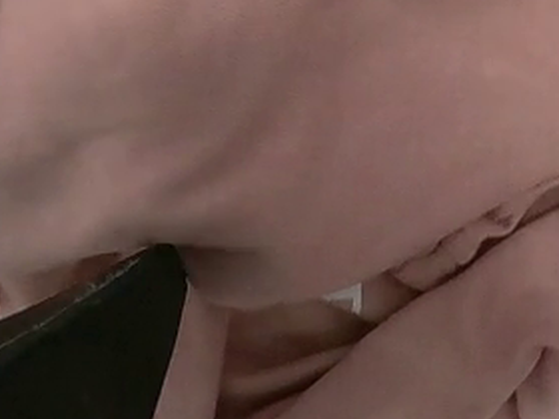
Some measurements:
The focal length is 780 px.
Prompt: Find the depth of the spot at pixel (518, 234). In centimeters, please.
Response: Approximately 17.8 centimeters.

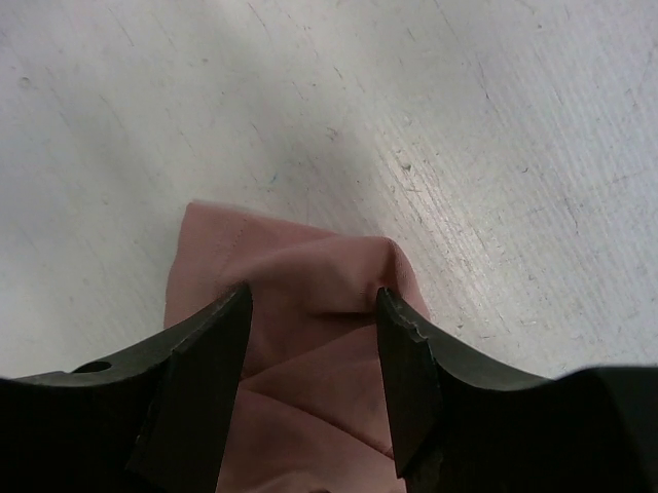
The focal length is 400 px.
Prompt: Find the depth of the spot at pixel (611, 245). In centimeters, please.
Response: Approximately 15.9 centimeters.

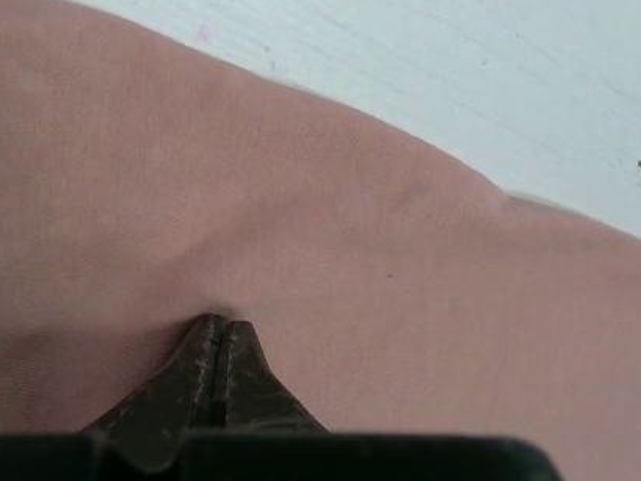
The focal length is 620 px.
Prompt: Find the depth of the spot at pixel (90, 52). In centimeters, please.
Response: Approximately 13.3 centimeters.

